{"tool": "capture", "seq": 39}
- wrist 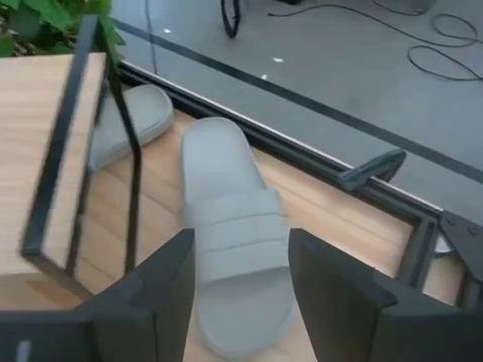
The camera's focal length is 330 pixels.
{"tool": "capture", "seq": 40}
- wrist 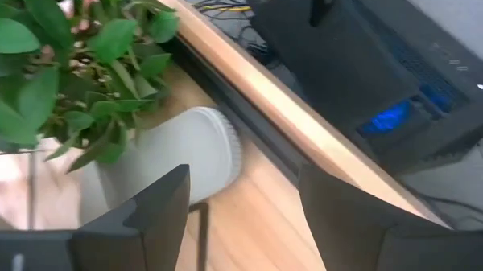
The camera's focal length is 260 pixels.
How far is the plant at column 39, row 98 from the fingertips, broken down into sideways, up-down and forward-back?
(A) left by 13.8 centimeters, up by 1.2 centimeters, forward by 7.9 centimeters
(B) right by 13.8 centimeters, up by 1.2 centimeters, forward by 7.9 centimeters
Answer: (A)
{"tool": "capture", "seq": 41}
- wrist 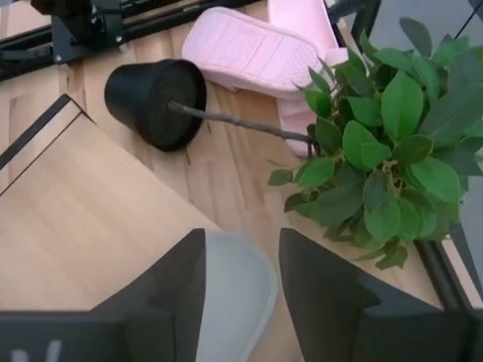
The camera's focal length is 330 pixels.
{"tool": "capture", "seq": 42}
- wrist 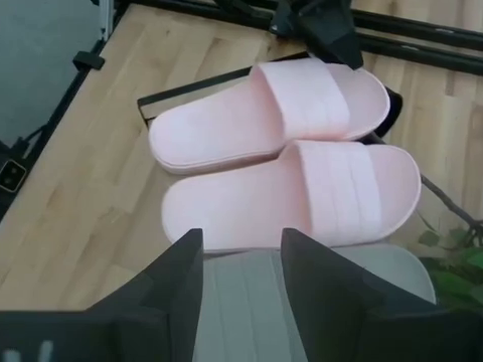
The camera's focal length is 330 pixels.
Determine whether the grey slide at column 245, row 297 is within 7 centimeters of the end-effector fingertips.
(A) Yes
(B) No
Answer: (B)
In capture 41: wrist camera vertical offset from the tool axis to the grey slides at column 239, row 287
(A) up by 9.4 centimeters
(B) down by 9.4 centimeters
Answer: (B)
